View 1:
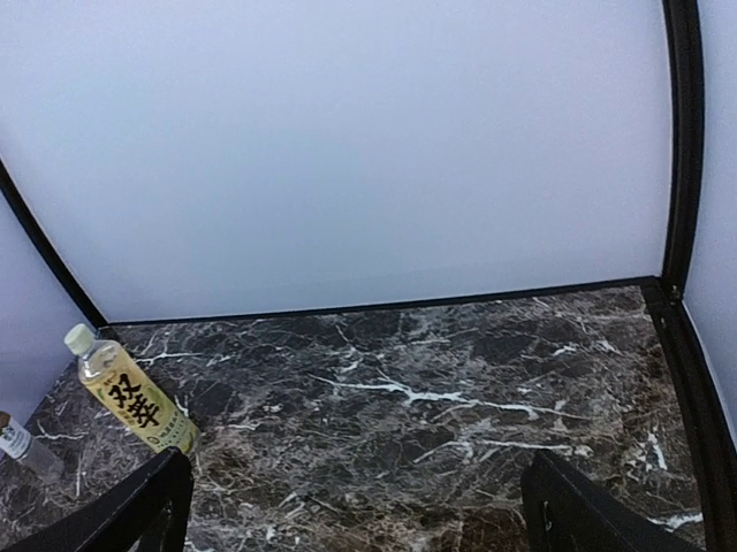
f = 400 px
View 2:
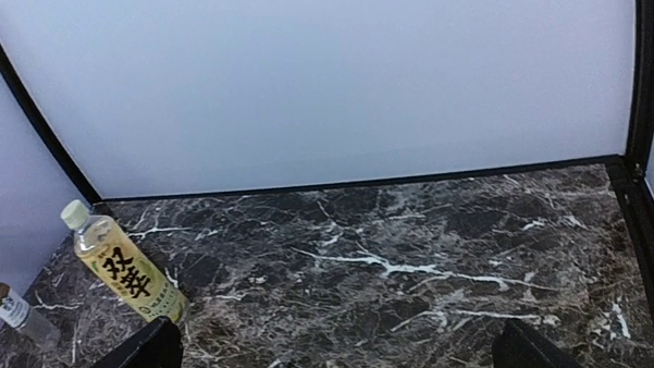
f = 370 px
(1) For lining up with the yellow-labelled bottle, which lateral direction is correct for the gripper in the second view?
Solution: left
